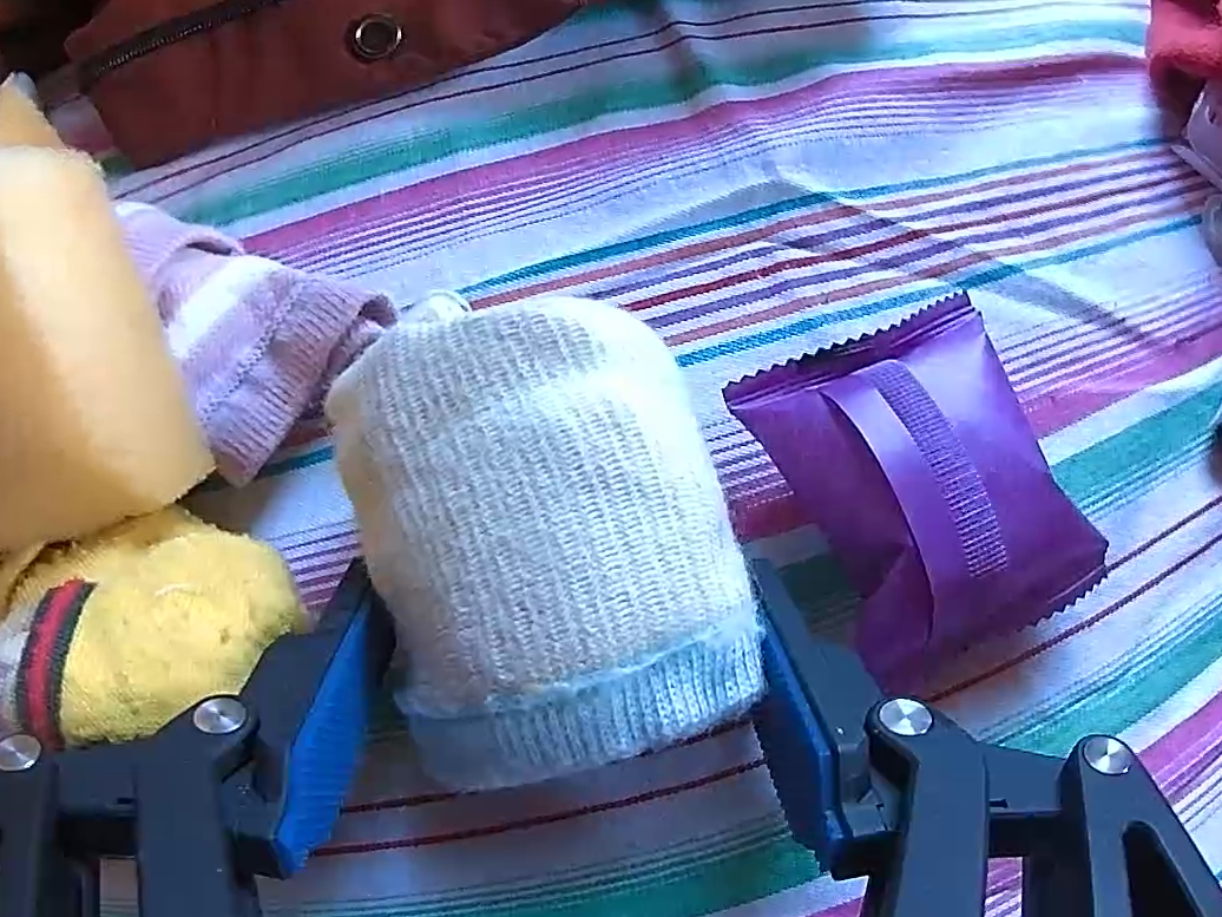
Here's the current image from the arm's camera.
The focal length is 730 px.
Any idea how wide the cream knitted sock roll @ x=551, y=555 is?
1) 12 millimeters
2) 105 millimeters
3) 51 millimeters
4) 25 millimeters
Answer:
3)
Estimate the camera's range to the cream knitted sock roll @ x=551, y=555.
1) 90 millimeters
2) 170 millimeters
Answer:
1)
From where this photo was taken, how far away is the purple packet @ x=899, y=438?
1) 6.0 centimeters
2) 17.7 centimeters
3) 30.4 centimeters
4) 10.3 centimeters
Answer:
4)
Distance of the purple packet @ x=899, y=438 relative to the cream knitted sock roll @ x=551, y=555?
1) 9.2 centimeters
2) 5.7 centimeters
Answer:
2)
